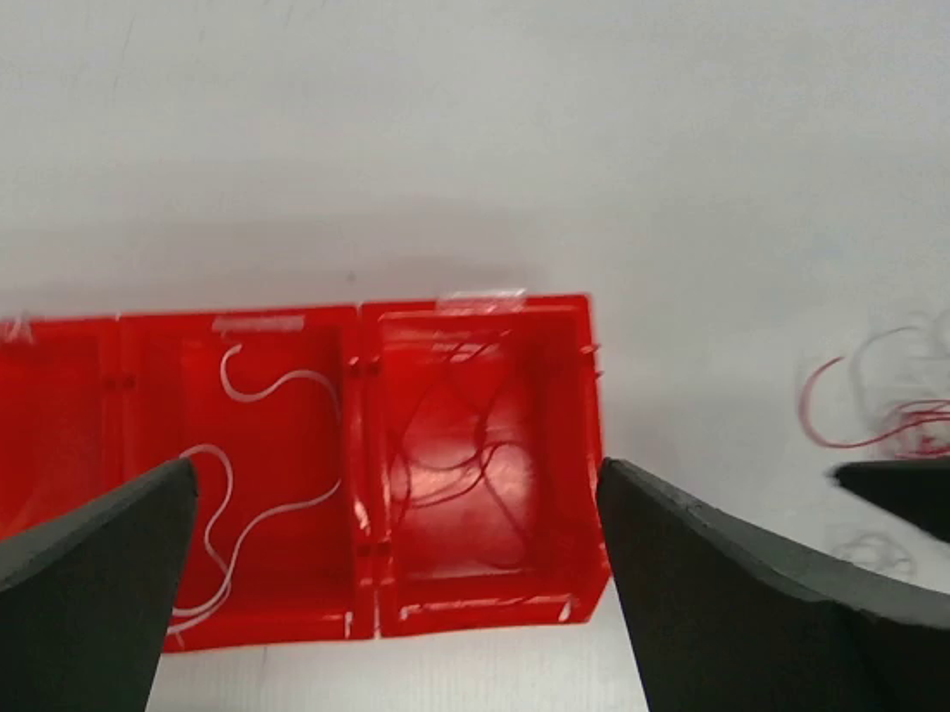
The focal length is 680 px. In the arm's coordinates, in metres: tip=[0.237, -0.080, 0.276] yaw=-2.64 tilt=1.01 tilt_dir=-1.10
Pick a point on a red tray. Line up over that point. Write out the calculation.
Red tray: pixel (485, 449)
Where the gripper would land: (381, 475)
Offset right in the image ≈ 0.065 m
Offset up in the image ≈ 0.016 m
Image right, in the arm's axes = (cos(yaw), sin(yaw)) = (cos(-2.64), sin(-2.64)) = (-0.877, -0.481)
Image up, in the arm's axes = (-sin(yaw), cos(yaw)) = (0.481, -0.877)
Move = offset right * image right + offset up * image up = 0.065 * (-0.877, -0.481) + 0.016 * (0.481, -0.877) = (-0.049, -0.045) m
New position = tip + move = (0.237, -0.080) + (-0.049, -0.045) = (0.188, -0.125) m
Length of the move = sqrt((-0.049)^2 + (-0.045)^2) = 0.067 m
Lined up before moving (within 0.02 m)? 0.067 >= 0.02, so no
